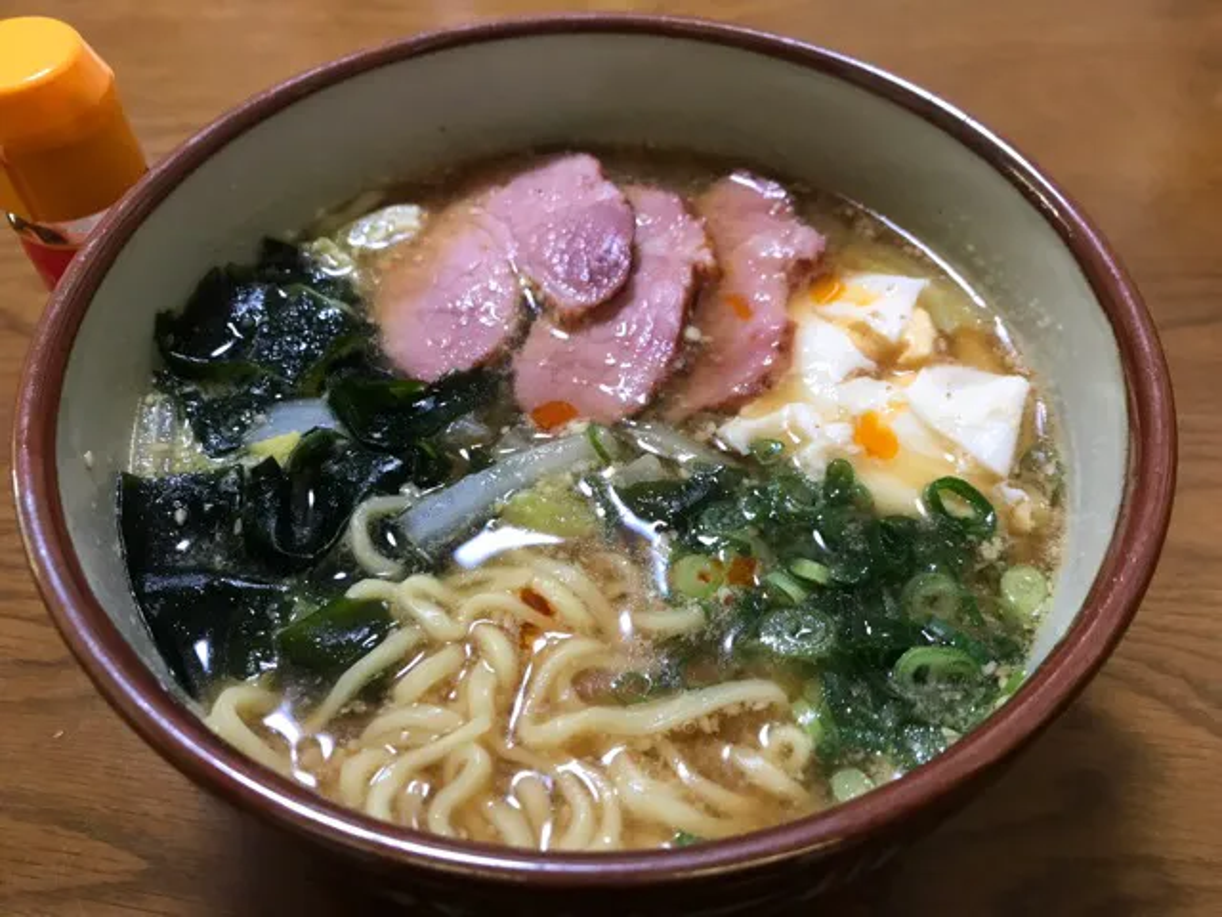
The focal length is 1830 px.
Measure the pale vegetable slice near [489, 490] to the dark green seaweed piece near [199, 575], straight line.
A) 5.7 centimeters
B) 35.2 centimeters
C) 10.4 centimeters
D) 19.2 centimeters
A
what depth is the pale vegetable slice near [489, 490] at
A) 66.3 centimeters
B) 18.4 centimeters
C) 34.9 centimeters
C
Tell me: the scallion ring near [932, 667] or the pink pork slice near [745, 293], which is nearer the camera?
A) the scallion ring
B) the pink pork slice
A
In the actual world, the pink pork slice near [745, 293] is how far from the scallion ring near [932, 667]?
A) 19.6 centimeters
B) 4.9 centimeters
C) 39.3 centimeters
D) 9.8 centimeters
D
